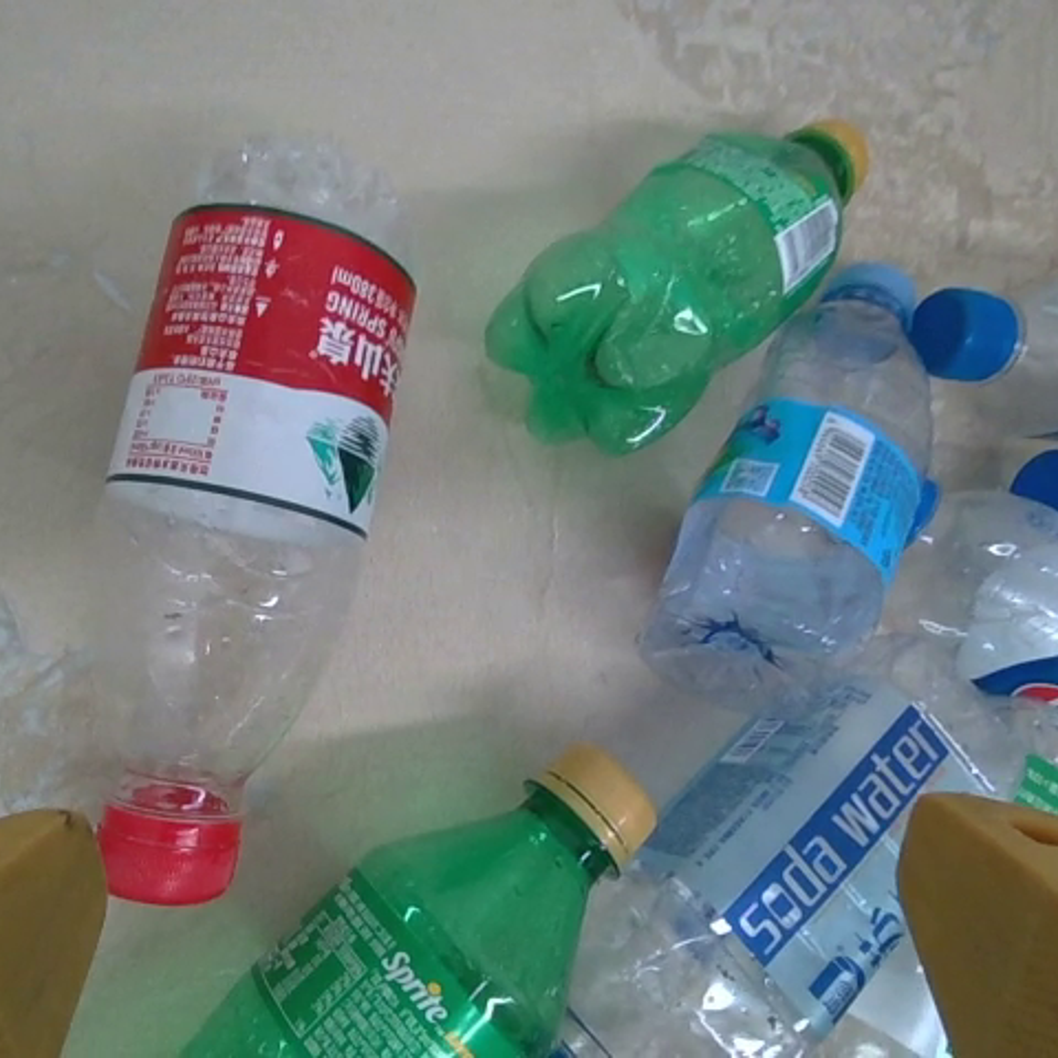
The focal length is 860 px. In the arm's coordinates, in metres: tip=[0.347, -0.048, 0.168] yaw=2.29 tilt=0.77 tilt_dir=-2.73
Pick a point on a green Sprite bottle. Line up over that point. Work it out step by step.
Green Sprite bottle: pixel (428, 948)
Going straight down, the gripper lands at: (336, 790)
Offset right in the picture ≈ 0.014 m
Offset up in the picture ≈ -0.030 m
Picture right, in the arm's axes = (cos(yaw), sin(yaw)) = (cos(2.29), sin(2.29)) = (-0.659, 0.752)
Picture up, in the arm's axes = (-sin(yaw), cos(yaw)) = (-0.752, -0.659)
Move = offset right × picture right + offset up × picture up = 0.014 × (-0.659, 0.752) + (-0.030) × (-0.752, -0.659) = (0.013, 0.030) m
New position = tip + move = (0.347, -0.048) + (0.013, 0.030) = (0.360, -0.018) m
Distance to move = √(0.013² + 0.030²) = 0.033 m
Lined up already (within 0.02 m)? 0.033 ≥ 0.02, so no
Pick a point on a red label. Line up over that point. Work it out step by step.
Red label: pixel (252, 419)
Going straight down, the gripper lands at: (336, 790)
Offset right in the picture ≈ -0.029 m
Offset up in the picture ≈ 0.077 m
Picture right, in the arm's axes = (cos(yaw), sin(yaw)) = (cos(2.29), sin(2.29)) = (-0.659, 0.752)
Picture up, in the arm's axes = (-sin(yaw), cos(yaw)) = (-0.752, -0.659)
Move = offset right × picture right + offset up × picture up = -0.029 × (-0.659, 0.752) + 0.077 × (-0.752, -0.659) = (-0.039, -0.073) m
New position = tip + move = (0.347, -0.048) + (-0.039, -0.073) = (0.308, -0.121) m
Distance to move = √((-0.039)² + (-0.073)²) = 0.083 m
Lined up already (within 0.02 m)? 0.083 ≥ 0.02, so no
